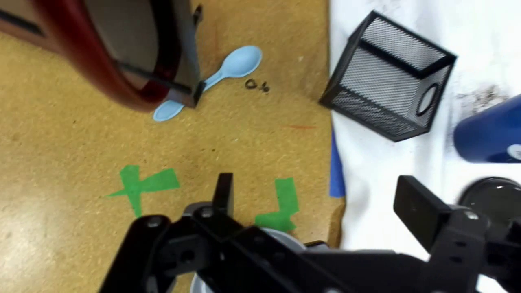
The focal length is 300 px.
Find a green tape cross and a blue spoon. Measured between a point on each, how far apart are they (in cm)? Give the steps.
Green tape cross: pixel (275, 220), depth ≈ 33.0 cm
Blue spoon: pixel (241, 62), depth ≈ 34.3 cm
Offset in the image plane ≈ 18.3 cm
Depth offset = 34.3 − 33.0 = 1.3 cm
Distance = √(offset in the image plane² + depth offset²) = √(18.3² + 1.3²) = 18.3 cm
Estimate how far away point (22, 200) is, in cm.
30.0
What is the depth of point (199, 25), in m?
0.348
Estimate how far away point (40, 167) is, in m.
0.307
